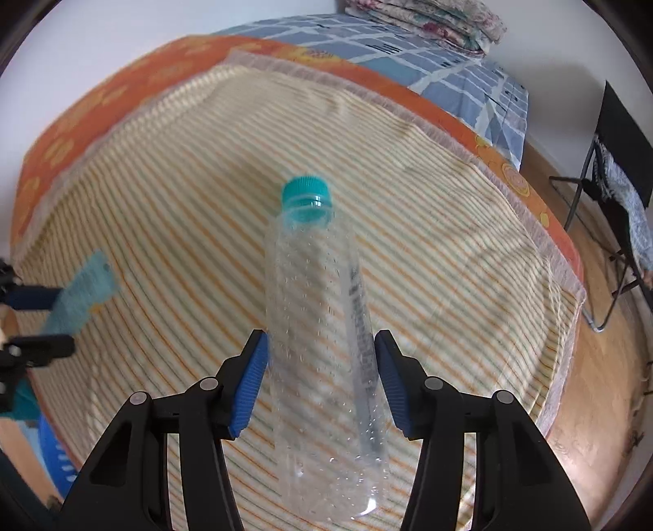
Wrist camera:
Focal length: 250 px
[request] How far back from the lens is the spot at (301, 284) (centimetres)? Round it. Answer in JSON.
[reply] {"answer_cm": 11}
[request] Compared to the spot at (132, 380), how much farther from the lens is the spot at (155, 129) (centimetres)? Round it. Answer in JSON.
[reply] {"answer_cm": 9}
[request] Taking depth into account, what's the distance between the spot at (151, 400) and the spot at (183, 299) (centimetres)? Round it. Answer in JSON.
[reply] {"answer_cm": 10}
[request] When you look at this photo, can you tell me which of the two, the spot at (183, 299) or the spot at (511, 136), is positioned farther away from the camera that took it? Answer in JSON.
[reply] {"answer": "spot at (511, 136)"}
